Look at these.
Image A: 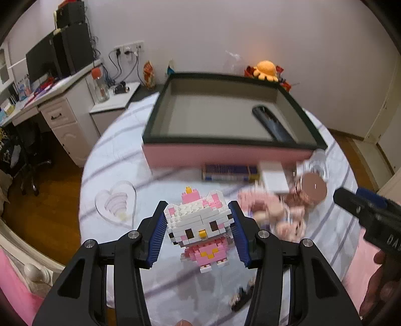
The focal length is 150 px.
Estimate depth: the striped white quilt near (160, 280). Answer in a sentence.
I'd estimate 0.127 m.
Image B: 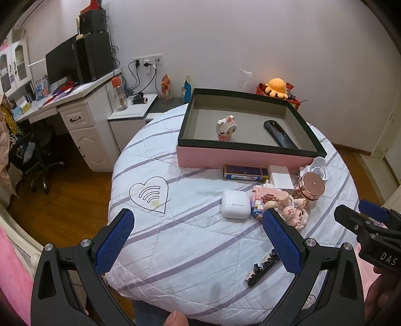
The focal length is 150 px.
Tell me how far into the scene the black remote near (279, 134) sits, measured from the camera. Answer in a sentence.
The black remote near (279, 134) sits about 0.315 m away.
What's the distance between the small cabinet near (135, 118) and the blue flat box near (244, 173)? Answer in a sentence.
My estimate is 0.931 m.
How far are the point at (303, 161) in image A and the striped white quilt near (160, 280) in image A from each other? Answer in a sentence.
It's about 0.254 m.
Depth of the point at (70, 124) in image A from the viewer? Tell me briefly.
Maybe 0.718 m.
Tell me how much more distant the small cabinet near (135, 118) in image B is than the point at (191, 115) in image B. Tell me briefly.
Roughly 0.607 m farther from the camera.
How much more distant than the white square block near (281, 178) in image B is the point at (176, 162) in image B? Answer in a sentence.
Depth difference is 0.046 m.
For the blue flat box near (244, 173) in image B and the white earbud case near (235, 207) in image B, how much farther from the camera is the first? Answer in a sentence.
Depth difference is 0.048 m.
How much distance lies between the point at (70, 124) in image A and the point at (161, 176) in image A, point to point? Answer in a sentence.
They're about 0.957 m apart.
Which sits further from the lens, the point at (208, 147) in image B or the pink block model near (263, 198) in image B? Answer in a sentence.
The point at (208, 147) in image B is more distant.
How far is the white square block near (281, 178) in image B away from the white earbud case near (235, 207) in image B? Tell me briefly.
Roughly 0.101 m.
